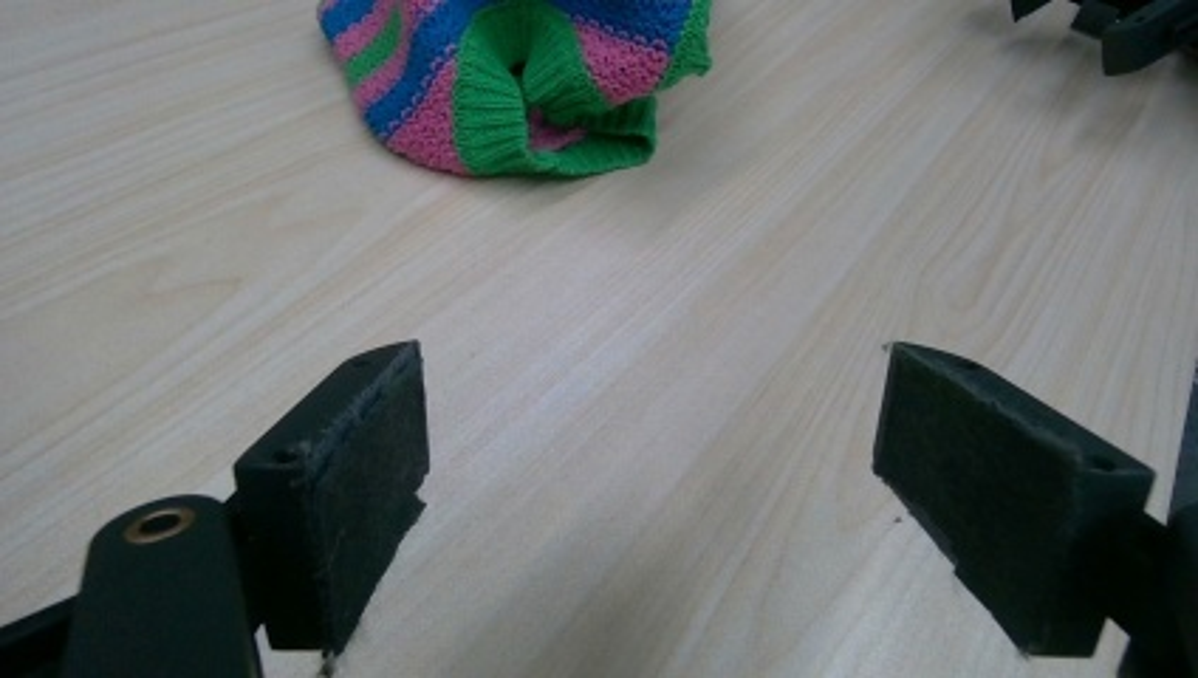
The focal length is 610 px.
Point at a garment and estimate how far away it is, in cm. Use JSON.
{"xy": [504, 86], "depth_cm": 19.5}
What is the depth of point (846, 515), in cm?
15.2
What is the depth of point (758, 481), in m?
0.155
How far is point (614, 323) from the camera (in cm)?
18.0
